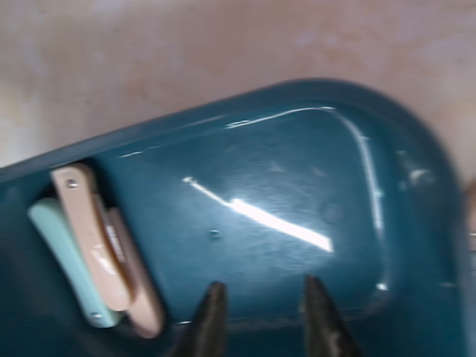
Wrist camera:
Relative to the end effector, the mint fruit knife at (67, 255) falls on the left.
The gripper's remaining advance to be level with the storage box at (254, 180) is 7.7 centimeters.
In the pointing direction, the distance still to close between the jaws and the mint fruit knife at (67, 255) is 6.4 centimeters.
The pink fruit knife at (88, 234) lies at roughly 16.9 centimeters from the camera.
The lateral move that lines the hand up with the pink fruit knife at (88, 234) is 11.3 centimeters to the left.
